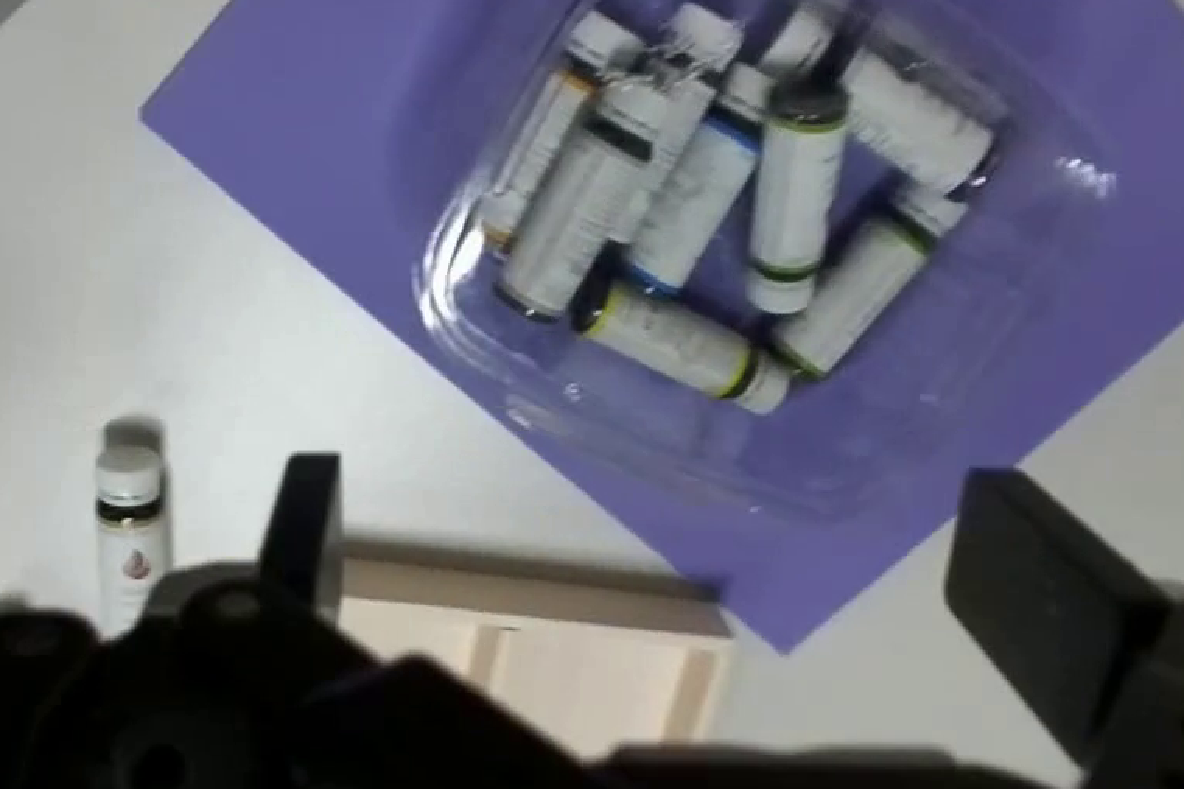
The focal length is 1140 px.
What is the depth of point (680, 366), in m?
0.395
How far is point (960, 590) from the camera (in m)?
0.159
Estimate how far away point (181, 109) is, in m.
0.368
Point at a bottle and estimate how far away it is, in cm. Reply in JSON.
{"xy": [602, 47], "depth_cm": 35.8}
